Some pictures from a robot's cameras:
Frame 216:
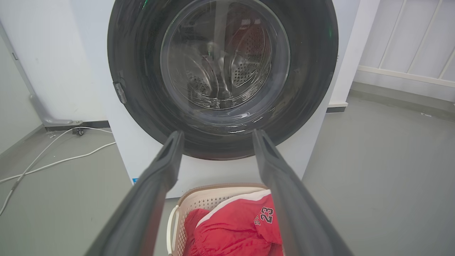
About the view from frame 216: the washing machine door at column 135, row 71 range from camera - 36.9 centimetres.
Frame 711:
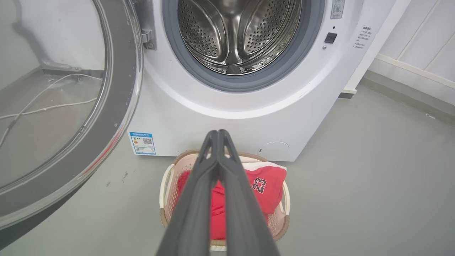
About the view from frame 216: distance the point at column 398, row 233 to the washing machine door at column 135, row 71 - 91.7 centimetres.
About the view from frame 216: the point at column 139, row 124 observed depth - 42.3 centimetres.
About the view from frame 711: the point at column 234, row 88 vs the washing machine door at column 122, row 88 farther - The point at column 234, row 88.
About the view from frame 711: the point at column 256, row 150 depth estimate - 62.9 centimetres.
